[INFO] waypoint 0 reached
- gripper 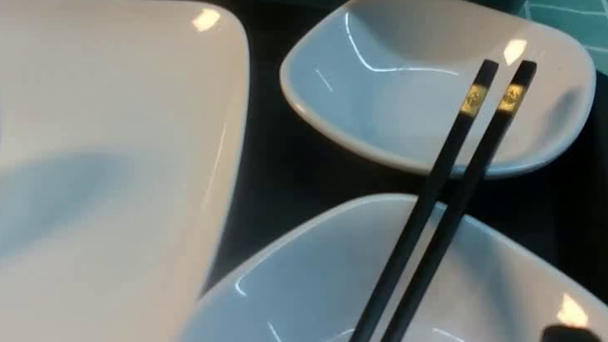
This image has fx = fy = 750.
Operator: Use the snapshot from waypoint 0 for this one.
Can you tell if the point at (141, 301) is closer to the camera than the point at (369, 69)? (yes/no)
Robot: yes
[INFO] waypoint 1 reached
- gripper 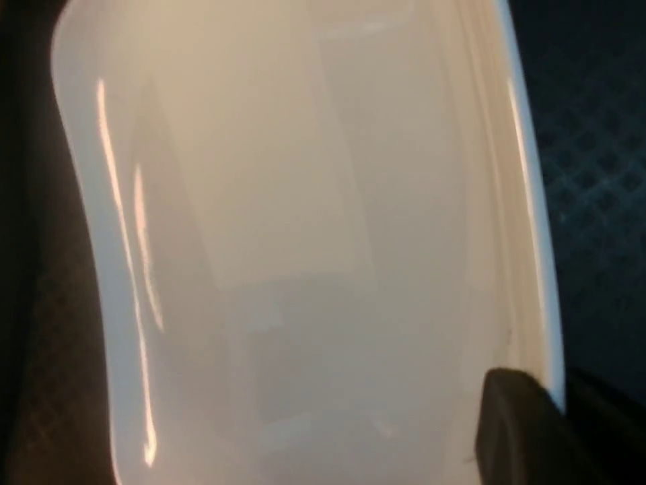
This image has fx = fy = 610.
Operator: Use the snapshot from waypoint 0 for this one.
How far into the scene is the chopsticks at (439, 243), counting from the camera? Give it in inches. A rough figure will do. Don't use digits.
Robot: nine inches
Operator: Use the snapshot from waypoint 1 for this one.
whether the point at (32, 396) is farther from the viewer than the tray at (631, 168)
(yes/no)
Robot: yes
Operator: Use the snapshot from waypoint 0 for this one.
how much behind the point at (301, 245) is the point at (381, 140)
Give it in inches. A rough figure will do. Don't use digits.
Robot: three inches
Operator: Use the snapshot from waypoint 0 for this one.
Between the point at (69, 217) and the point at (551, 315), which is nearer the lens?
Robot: the point at (551, 315)
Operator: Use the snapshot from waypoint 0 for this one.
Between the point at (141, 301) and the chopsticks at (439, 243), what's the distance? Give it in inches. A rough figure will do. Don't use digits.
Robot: four inches
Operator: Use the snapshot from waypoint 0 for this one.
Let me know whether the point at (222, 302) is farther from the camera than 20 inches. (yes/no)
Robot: no
